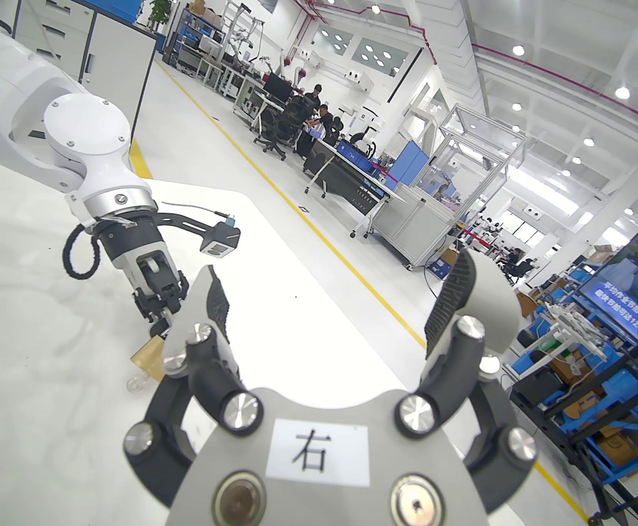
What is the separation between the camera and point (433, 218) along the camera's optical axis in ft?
10.145

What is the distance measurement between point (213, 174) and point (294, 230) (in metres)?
1.063

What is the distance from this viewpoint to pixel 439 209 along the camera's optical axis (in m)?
3.036

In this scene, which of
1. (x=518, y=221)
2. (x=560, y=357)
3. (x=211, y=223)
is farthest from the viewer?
(x=518, y=221)

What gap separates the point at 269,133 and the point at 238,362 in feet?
16.505

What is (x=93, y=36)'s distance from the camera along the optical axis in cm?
132.1

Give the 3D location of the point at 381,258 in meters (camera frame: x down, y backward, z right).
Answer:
(0.131, -3.018, 0.772)

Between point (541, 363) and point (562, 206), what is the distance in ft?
16.800

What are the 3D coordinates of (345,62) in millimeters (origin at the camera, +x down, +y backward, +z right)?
(-4881, -6052, 640)

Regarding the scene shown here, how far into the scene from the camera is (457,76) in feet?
15.722

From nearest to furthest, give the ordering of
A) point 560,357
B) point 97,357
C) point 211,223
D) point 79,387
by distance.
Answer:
point 79,387, point 97,357, point 211,223, point 560,357

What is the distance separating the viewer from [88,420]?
0.652 feet

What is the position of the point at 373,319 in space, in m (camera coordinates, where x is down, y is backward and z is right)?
(0.562, -1.876, 0.419)

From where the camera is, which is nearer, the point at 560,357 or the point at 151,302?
the point at 151,302

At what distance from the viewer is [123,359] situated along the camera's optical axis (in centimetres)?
25.6

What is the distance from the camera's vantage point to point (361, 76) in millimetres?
5986

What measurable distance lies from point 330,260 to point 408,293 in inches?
39.97

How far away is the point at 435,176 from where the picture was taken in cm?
321.2

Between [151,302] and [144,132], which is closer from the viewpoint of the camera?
[151,302]

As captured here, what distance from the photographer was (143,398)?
0.237m

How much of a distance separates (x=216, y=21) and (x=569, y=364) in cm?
808.0

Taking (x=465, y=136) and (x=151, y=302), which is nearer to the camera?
(x=151, y=302)

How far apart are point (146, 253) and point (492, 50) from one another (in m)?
5.991
